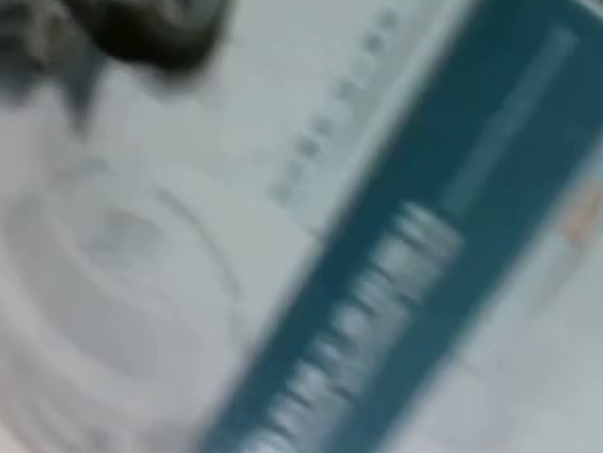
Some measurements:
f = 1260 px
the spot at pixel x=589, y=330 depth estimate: 0.150 metres
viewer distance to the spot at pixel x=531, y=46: 0.147 metres
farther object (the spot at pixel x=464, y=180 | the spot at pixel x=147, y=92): The spot at pixel x=147, y=92
